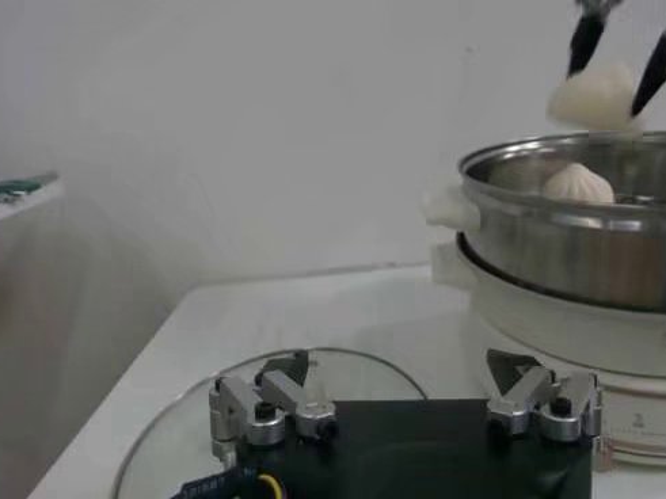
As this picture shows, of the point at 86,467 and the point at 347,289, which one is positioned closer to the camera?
the point at 86,467

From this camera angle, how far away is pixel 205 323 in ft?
2.158

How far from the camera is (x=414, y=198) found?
2.315ft

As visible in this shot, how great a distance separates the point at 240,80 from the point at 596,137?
0.479 metres

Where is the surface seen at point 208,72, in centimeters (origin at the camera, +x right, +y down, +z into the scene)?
(-17.7, -25.3, 66.1)

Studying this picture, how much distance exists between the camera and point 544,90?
0.633 meters

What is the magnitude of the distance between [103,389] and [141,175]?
0.428 metres

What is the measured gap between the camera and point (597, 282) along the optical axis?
0.929ft

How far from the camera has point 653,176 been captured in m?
0.456

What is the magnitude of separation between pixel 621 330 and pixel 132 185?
27.27 inches

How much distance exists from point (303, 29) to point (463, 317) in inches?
17.77

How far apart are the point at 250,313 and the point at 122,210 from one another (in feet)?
0.912

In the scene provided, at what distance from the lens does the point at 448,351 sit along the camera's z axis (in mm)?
510

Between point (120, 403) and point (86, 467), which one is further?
point (120, 403)

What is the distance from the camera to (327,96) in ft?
2.165

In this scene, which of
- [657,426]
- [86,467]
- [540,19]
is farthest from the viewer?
[540,19]

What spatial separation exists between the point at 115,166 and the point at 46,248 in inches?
7.71

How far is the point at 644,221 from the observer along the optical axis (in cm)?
25.8

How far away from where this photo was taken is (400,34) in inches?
24.51

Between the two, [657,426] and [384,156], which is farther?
[384,156]

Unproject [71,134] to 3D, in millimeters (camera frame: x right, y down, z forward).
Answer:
(-391, -172, 708)

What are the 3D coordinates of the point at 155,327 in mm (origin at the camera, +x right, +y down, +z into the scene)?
(-313, 139, 821)

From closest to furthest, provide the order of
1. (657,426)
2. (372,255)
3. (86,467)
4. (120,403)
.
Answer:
(657,426) → (86,467) → (120,403) → (372,255)
